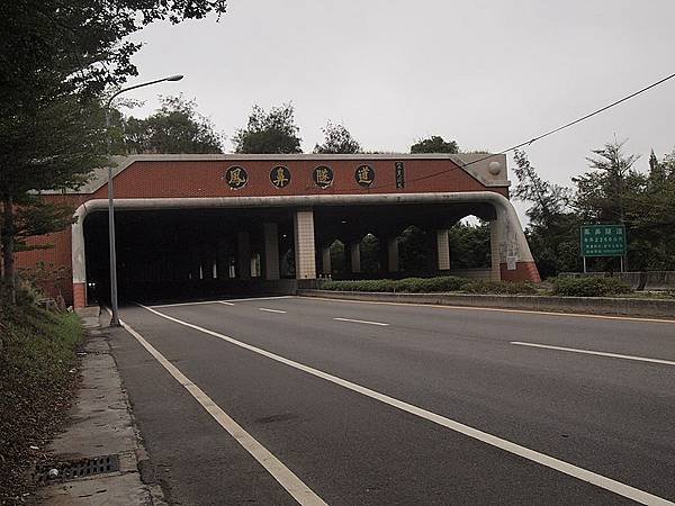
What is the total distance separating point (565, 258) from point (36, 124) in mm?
51491

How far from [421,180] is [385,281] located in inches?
588

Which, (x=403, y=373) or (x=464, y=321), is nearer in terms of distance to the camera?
(x=403, y=373)

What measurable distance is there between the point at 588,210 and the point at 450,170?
11.4 m

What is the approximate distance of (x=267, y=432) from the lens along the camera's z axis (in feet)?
25.0

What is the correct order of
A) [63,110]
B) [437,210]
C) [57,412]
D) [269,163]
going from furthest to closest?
1. [437,210]
2. [269,163]
3. [63,110]
4. [57,412]

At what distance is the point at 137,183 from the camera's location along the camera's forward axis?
43.1 metres

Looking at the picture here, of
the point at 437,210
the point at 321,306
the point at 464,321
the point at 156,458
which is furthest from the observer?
the point at 437,210

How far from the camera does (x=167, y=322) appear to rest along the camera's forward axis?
25.9 metres

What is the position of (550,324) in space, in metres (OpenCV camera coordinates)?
(4.79, 1.60, 16.27)

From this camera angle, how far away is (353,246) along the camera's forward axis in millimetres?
76750

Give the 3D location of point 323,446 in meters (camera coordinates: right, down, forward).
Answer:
(-0.13, 1.83, 6.82)

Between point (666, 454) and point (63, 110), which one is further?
point (63, 110)

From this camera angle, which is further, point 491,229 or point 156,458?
point 491,229

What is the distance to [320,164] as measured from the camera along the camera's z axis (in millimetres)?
46625

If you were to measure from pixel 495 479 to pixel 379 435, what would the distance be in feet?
5.85

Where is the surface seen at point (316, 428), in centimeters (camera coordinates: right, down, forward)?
(-22, 184, 756)

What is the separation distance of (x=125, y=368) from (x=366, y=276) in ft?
163

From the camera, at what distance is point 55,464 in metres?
6.80

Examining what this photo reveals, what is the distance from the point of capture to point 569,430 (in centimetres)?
671

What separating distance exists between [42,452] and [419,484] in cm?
400

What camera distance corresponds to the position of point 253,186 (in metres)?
45.3

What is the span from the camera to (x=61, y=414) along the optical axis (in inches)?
364
